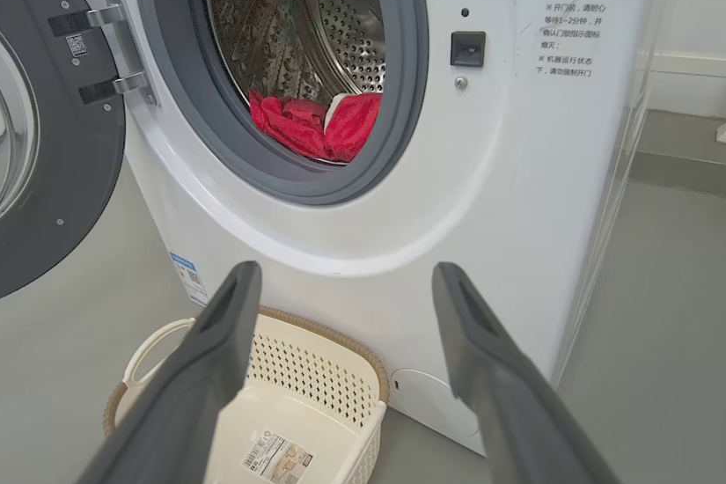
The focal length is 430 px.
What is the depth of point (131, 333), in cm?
72.0
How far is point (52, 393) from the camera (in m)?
0.629
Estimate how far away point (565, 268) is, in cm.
28.5
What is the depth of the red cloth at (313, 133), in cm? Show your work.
Real size ~ 6.1 cm
Opposite edges: (313, 157), (315, 102)
Size in the image = sqrt((315 - 313)**2 + (157 - 102)**2) = 55 px
Depth = focal length * real size / size in the image = 430 * 6.1 / 55 = 47.7 cm
